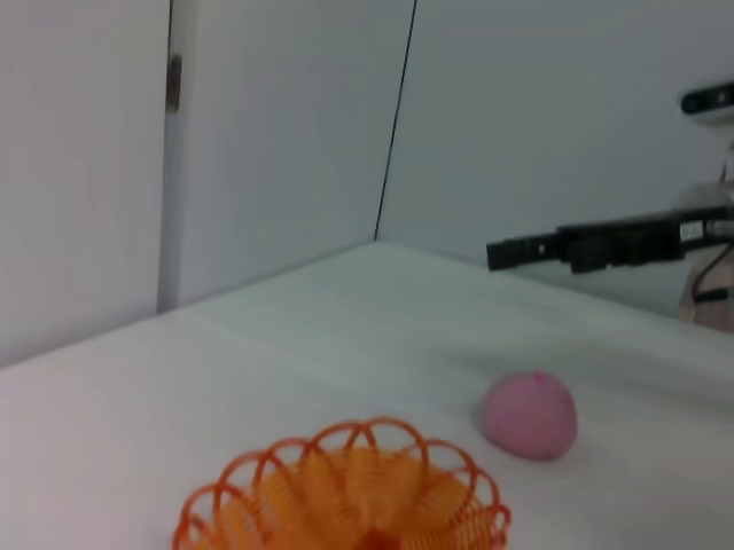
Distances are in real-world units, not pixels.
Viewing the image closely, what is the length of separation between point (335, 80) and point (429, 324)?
0.939 ft

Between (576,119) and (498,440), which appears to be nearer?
(498,440)

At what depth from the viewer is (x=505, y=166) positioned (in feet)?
2.849

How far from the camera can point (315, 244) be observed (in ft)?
2.695

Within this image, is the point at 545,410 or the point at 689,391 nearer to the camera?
the point at 545,410

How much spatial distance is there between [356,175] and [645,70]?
344 millimetres

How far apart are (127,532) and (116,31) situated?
1.106 ft

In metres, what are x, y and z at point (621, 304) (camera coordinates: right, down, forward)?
(0.318, 0.031, 0.855)

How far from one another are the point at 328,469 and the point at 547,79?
0.611 m

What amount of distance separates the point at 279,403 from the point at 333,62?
40.7cm

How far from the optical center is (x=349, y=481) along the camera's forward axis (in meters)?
0.370

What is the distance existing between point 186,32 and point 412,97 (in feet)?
1.336

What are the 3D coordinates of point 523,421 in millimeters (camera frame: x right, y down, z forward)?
(107, 93, 457)

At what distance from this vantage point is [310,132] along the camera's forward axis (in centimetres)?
74.1

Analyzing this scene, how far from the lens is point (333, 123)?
776 mm

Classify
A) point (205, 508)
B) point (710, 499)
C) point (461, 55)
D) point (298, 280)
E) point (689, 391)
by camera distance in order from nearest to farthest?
point (205, 508) → point (710, 499) → point (689, 391) → point (298, 280) → point (461, 55)

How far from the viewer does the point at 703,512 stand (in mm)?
437

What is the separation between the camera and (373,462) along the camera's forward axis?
0.383 m

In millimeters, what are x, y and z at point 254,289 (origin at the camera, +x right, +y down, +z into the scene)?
(-106, 10, 704)

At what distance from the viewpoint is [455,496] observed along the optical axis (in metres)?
0.371

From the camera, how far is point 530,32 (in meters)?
0.816

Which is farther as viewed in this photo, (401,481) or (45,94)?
(45,94)

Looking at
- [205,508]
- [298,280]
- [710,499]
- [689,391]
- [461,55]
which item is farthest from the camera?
[461,55]
